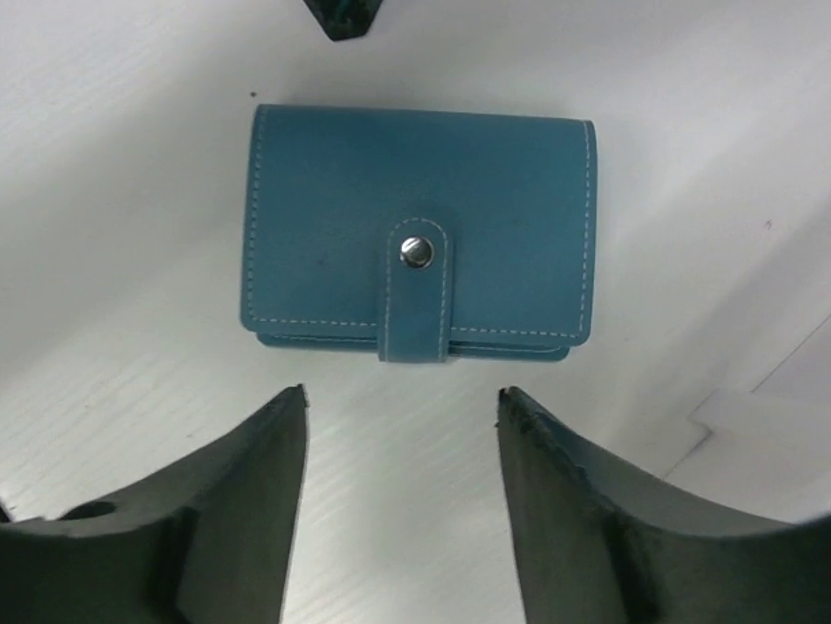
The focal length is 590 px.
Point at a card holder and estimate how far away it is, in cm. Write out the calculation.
Pixel: (420, 211)
Edge pixels: (244, 228), (593, 245)
Size in pixels = sqrt((593 - 244)^2 + (245 - 228)^2) = 349 px
Physical size: about 10.2 cm
Depth = focal length * physical size / size in pixels = 590 * 10.2 / 349 = 17.2 cm
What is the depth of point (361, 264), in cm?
17.2
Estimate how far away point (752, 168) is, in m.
0.20
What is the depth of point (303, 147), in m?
0.17
